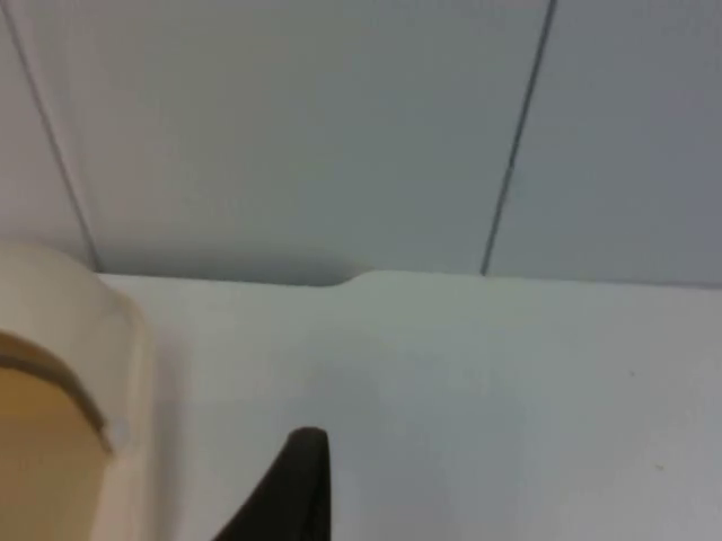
Estimate the camera's range to pixel (598, 191). A rough figure will do.
Answer: 60 cm.
Need the farther of pixel (236, 197) and pixel (238, 71) from the camera.
Answer: Pixel (236, 197).
What is the direct line distance between pixel (221, 174) and pixel (639, 524)? A rough figure will do.
Answer: 44 cm.
Guess how far pixel (492, 53) is from the lens. A rough figure will do.
Answer: 51 cm.
Say the depth of pixel (525, 423). A rough figure will do.
Answer: 58 cm.
What is the distance between the camera and pixel (221, 174)? A rough figure will do.
Answer: 61 cm.
More than 100 cm between the camera and pixel (639, 524)?
Answer: No.
